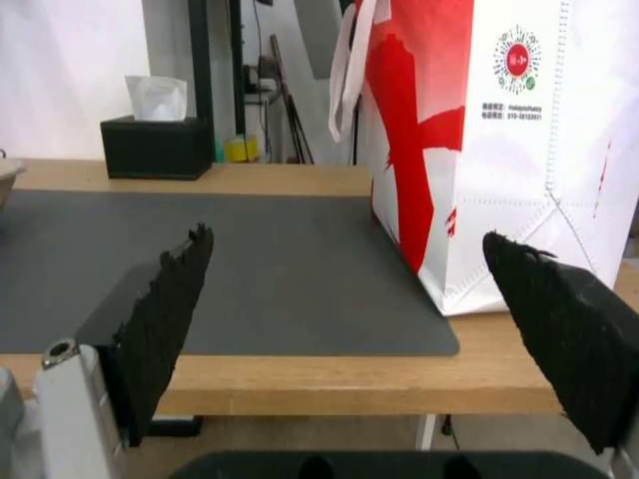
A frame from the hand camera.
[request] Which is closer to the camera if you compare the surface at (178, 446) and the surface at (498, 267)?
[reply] the surface at (498, 267)
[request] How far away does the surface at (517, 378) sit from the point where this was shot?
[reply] 284 millimeters
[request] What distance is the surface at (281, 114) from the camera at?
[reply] 2695 millimeters
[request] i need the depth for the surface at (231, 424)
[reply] 1210 millimeters
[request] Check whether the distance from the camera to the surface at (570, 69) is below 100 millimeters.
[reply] no
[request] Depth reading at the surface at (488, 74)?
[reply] 295 millimeters
